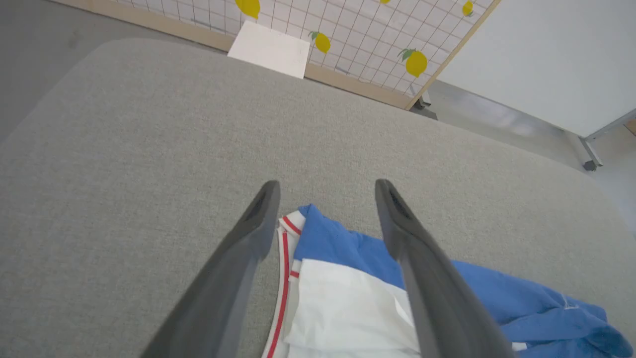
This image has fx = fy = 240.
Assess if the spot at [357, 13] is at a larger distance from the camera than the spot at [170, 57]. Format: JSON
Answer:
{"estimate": true}
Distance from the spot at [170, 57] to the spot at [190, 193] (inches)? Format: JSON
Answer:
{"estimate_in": 8.8}
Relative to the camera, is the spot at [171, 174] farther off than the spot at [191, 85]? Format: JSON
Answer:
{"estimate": false}
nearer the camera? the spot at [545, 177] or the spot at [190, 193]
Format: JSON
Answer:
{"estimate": "spot at [190, 193]"}
